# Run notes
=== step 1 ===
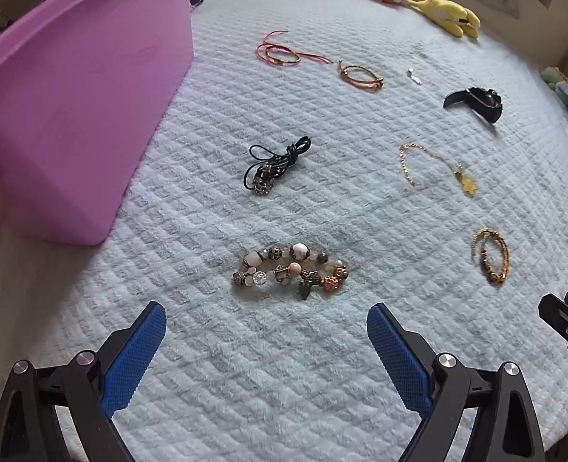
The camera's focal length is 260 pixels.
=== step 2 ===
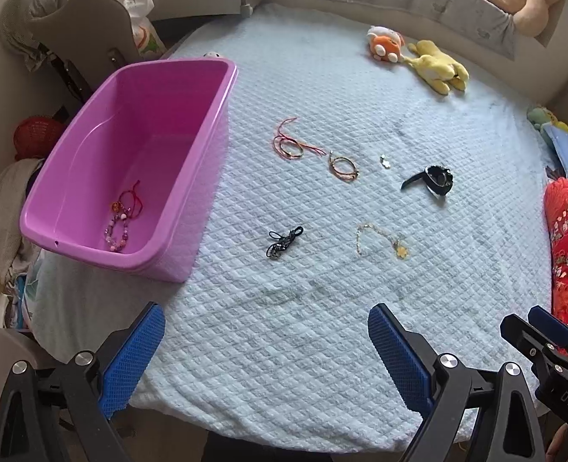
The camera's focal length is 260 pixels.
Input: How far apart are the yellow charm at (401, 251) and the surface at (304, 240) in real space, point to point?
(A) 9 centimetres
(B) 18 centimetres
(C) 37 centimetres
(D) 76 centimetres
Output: (B)
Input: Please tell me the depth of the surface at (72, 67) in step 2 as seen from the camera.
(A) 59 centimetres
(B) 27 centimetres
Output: (A)
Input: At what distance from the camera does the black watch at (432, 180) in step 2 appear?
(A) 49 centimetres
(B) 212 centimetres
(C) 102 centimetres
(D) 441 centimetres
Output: (A)
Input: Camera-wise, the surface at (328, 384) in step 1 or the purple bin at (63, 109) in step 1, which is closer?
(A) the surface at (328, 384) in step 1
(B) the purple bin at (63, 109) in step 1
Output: (B)
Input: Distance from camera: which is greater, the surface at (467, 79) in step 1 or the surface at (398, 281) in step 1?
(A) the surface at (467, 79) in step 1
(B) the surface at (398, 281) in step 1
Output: (A)
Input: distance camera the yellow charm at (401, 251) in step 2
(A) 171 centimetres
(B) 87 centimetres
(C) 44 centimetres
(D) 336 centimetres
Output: (C)
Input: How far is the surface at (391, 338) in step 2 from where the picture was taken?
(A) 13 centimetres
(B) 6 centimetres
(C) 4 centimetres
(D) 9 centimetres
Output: (D)
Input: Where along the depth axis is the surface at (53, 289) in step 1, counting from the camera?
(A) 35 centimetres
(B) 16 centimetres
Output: (B)
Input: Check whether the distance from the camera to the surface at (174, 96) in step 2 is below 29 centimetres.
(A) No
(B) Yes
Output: (A)
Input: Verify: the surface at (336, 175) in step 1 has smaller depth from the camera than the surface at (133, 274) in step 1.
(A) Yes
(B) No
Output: (B)
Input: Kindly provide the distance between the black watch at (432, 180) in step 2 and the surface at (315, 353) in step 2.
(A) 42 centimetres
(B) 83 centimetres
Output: (A)
